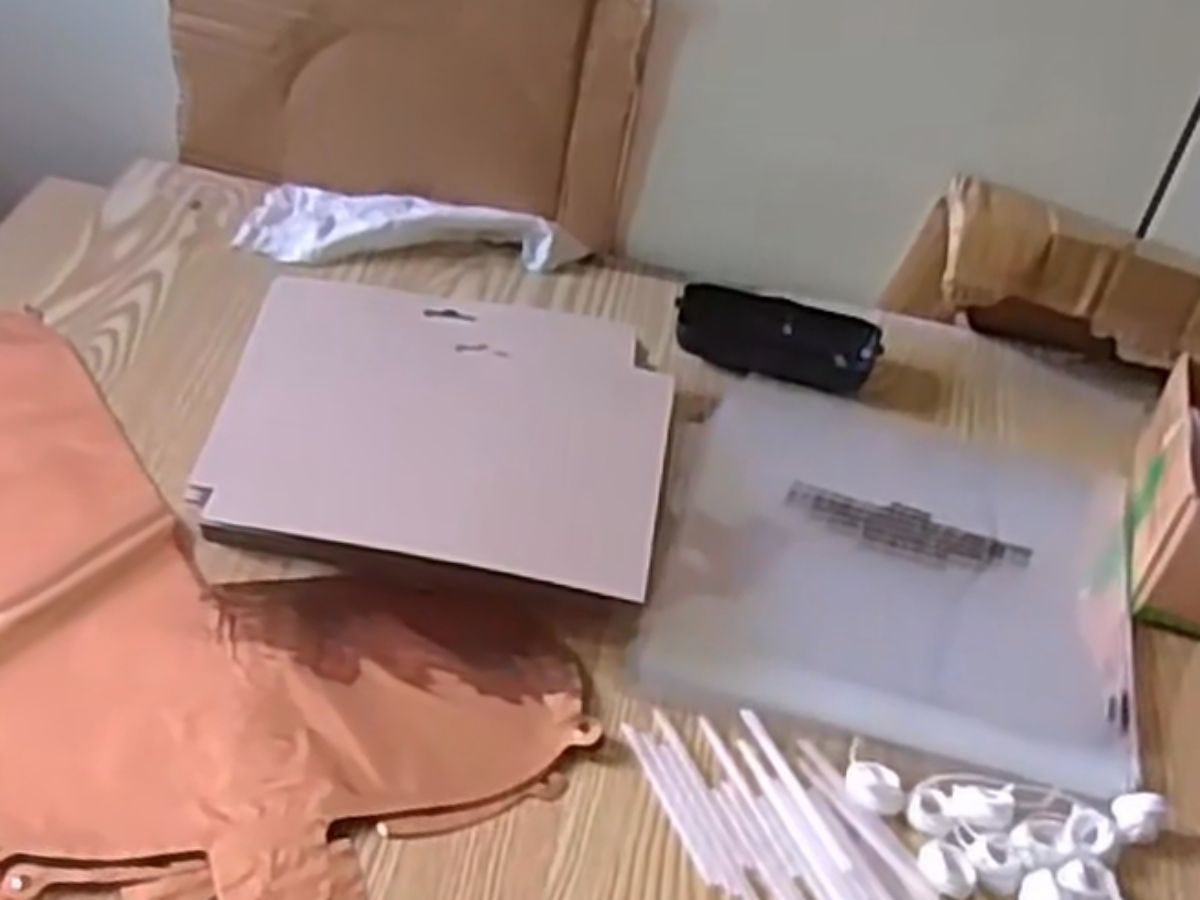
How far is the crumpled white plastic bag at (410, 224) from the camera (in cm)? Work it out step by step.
Edges: (243, 219), (588, 251)
True size ≈ 20.3 cm
Size in the image = √((588 - 243)² + (251 - 219)²) = 346 px
Focal length ≈ 1340 px
Depth = focal length · true size / size in the image = 1340 · 20.3 / 346 = 78.6 cm
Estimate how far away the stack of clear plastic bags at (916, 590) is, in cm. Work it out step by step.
Edges: (667, 533), (1132, 643)
True size ≈ 22.3 cm
Size in the image = √((1132 - 667)² + (643 - 533)²) = 478 px
Depth = focal length · true size / size in the image = 1340 · 22.3 / 478 = 62.5 cm
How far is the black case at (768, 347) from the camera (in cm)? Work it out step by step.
Edges: (676, 308), (881, 355)
True size ≈ 11.7 cm
Size in the image = √((881 - 676)² + (355 - 308)²) = 210 px
Depth = focal length · true size / size in the image = 1340 · 11.7 / 210 = 74.7 cm
